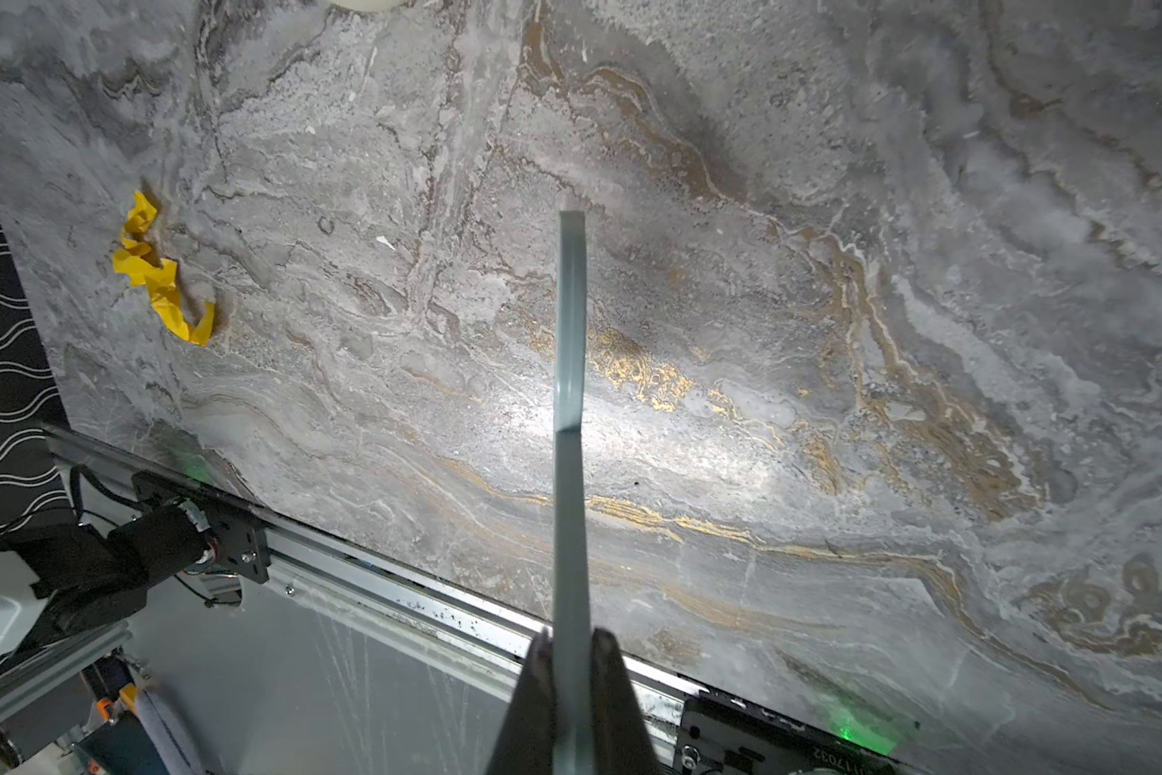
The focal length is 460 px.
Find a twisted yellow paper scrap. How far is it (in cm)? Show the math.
Position in the image: (161, 278)
Opposite edges: (125, 222), (201, 345)
Apparent size = √((201 - 125)² + (345 - 222)²) = 145 px
Actual size ≈ 12.2 cm
Distance from the camera = focal length × actual size / apparent size = 460 × 12.2 / 145 = 38.7 cm
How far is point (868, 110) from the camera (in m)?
0.186
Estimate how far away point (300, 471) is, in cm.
40.4
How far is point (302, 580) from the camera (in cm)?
44.6
